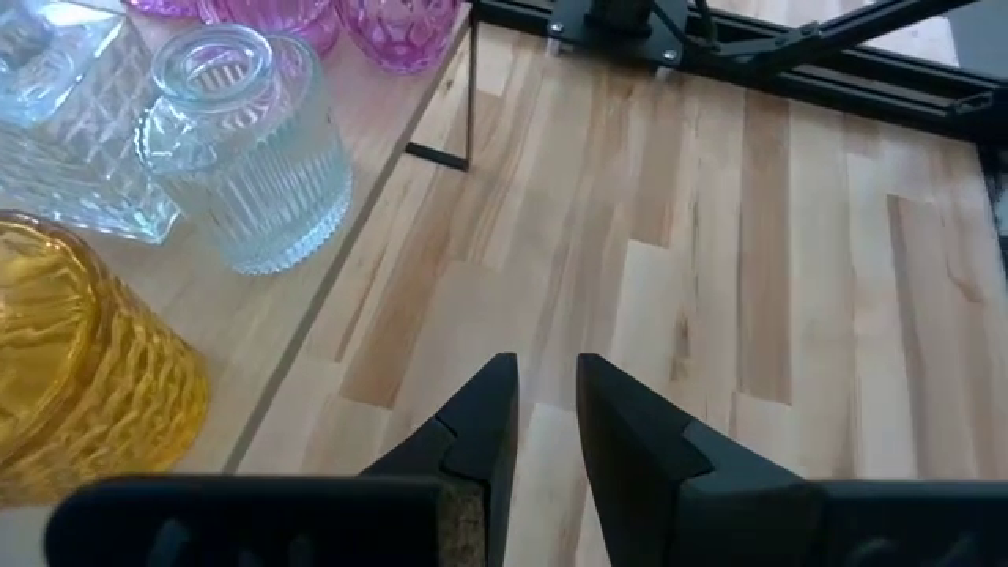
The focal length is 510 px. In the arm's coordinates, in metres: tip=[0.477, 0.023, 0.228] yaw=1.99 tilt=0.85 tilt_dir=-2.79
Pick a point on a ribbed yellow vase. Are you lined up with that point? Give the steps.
Ribbed yellow vase: pixel (103, 377)
Spot straight below the gripper: (498, 498)
Error right in the image ≈ -0.112 m
Error up in the image ≈ 0.006 m
Image right, in the arm's axes = (cos(yaw), sin(yaw)) = (cos(1.99), sin(1.99)) = (-0.407, 0.913)
Image up, in the arm's axes = (-sin(yaw), cos(yaw)) = (-0.913, -0.407)
Move = error right × image right + error up × image up = -0.112 × (-0.407, 0.913) + 0.006 × (-0.913, -0.407) = (0.040, -0.105) m
Target = tip + move = (0.477, 0.023) + (0.040, -0.105) = (0.517, -0.082) m
Distance to move = √(0.040² + (-0.105)²) = 0.112 m
Lined up (within 0.02 m)? 0.112 ≥ 0.02, so no
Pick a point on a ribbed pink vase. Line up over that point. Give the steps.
Ribbed pink vase: pixel (397, 29)
Spot straight below the gripper: (498, 498)
Error right in the image ≈ -0.058 m
Error up in the image ≈ 0.181 m
Image right, in the arm's axes = (cos(yaw), sin(yaw)) = (cos(1.99), sin(1.99)) = (-0.407, 0.913)
Image up, in the arm's axes = (-sin(yaw), cos(yaw)) = (-0.913, -0.407)
Move = error right × image right + error up × image up = -0.058 × (-0.407, 0.913) + 0.181 × (-0.913, -0.407) = (-0.142, -0.127) m
Target = tip + move = (0.477, 0.023) + (-0.142, -0.127) = (0.335, -0.104) m
Distance to move = √((-0.142)² + (-0.127)²) = 0.191 m
Already lined up (within 0.02 m)? 0.191 ≥ 0.02, so no
